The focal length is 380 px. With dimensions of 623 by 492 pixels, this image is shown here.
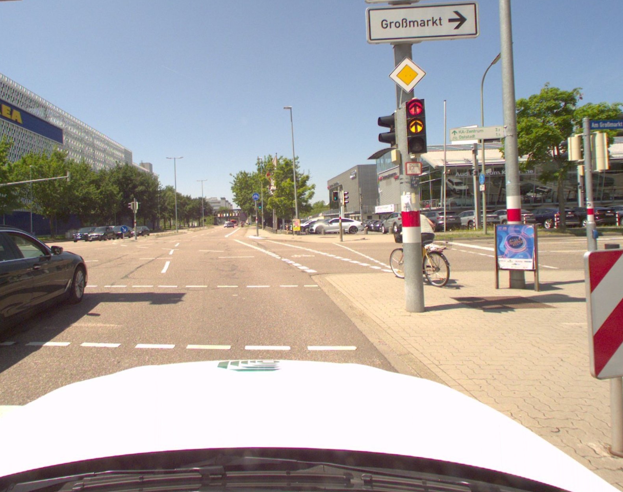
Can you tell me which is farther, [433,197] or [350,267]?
[433,197]

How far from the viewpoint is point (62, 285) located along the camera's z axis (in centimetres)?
575

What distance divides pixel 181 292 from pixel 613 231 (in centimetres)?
2346

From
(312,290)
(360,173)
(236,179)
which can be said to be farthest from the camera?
(360,173)

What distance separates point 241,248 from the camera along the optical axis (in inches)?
744

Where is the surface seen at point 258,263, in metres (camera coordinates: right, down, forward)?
(-1.82, 0.57, 12.58)

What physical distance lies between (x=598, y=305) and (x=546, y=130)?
16.6 metres

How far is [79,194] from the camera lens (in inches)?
1916

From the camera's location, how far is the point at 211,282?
8.94 m

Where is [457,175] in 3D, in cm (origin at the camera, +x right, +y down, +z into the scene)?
(1522, -757, 4411)

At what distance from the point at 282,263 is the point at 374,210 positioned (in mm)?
67136

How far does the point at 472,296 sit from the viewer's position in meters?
7.63

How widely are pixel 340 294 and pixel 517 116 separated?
2117 centimetres

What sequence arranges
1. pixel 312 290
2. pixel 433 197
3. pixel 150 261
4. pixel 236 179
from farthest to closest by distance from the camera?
pixel 236 179 → pixel 433 197 → pixel 150 261 → pixel 312 290

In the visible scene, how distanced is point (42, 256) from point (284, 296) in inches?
164

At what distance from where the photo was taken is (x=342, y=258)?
45.2 feet

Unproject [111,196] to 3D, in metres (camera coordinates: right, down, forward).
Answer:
(-35.12, -8.32, 61.62)

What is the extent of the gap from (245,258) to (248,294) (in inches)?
264

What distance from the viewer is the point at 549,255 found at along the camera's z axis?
14151mm

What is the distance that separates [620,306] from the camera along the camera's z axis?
698 centimetres

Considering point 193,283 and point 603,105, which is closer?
point 193,283

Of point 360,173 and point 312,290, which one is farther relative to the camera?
point 360,173

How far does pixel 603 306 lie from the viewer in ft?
22.8
